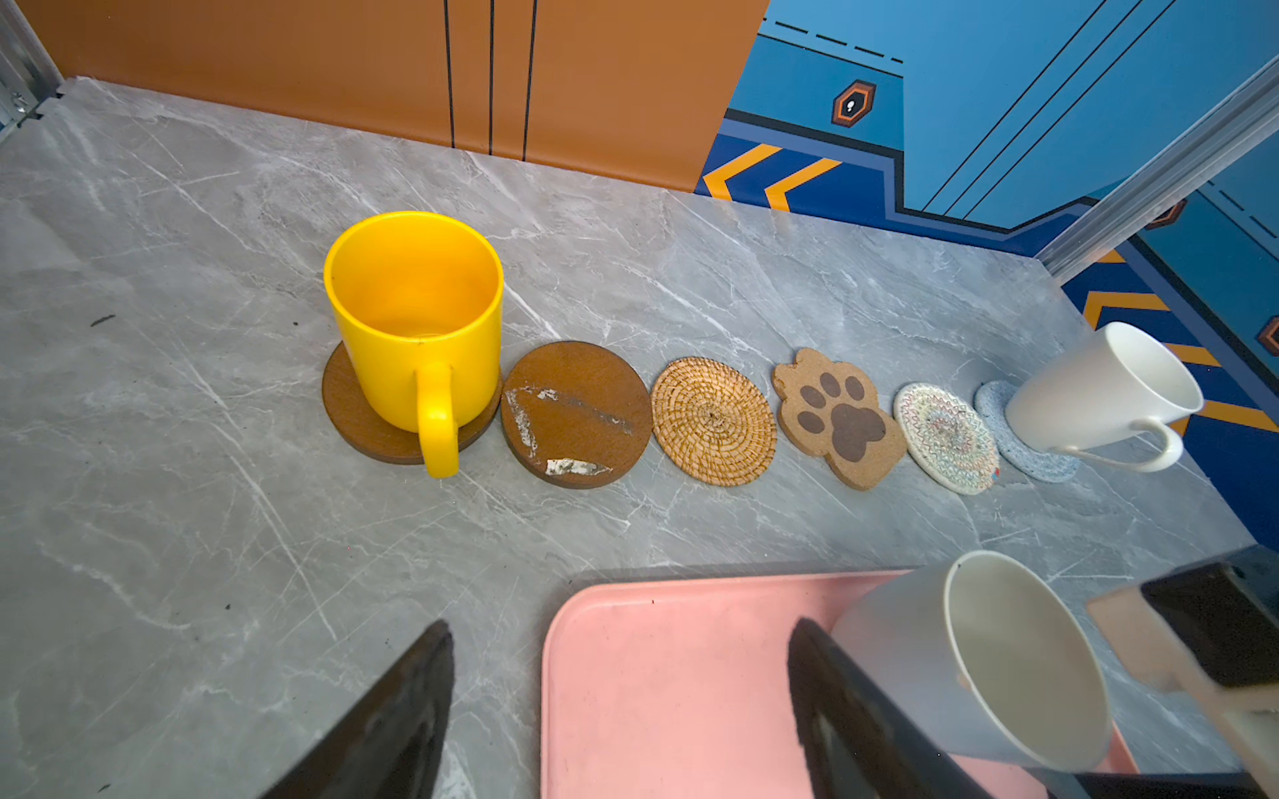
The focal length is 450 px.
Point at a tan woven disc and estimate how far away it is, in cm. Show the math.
Position in the image: (713, 414)
Edge pixels: (662, 372), (763, 472)
Size in pixels = √((763 − 662)² + (472 − 372)²) = 142 px
Physical size ≈ 10.6 cm
Distance = focal length × physical size ÷ size in pixels = 450 × 10.6 ÷ 142 = 33.6 cm
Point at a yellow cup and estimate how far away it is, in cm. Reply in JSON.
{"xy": [410, 267], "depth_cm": 25.7}
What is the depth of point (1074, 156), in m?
0.56
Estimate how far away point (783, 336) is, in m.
0.43
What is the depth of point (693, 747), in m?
0.24
